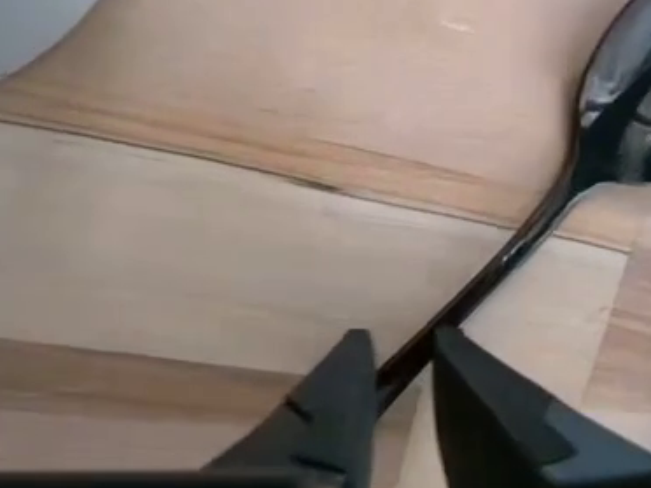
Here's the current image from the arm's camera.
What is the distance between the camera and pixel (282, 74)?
9.0 centimeters
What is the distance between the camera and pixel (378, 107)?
9.0 centimeters
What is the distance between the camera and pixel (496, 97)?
8.8 centimeters
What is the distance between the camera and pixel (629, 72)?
8.2 centimeters
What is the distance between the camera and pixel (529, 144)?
9.0 centimeters
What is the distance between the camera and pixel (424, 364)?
10.3 centimeters
